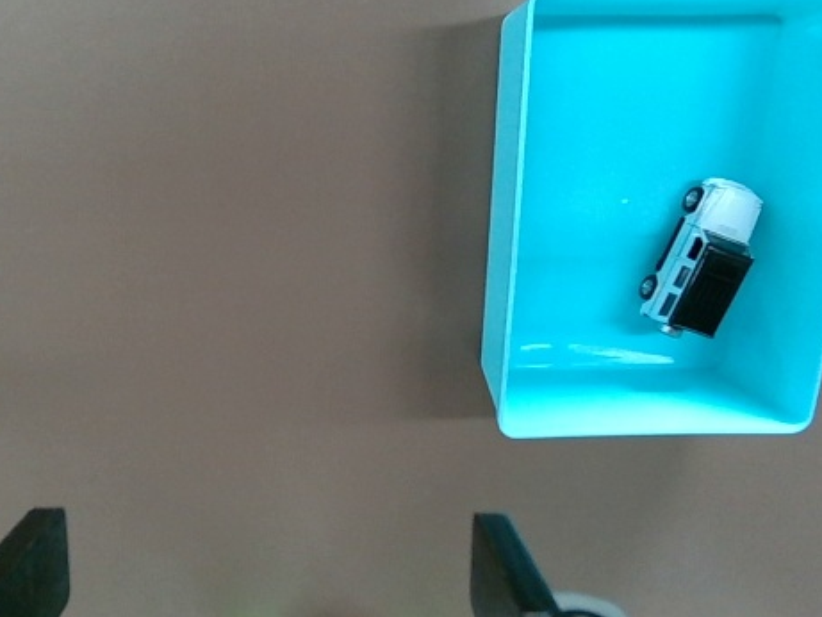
[request] What would a ruler say the toy at (687, 293) is, lengthwise in mm? Number only.
[reply] 132
[request] depth of the toy at (687, 293)
(in mm) Number only.
[reply] 545
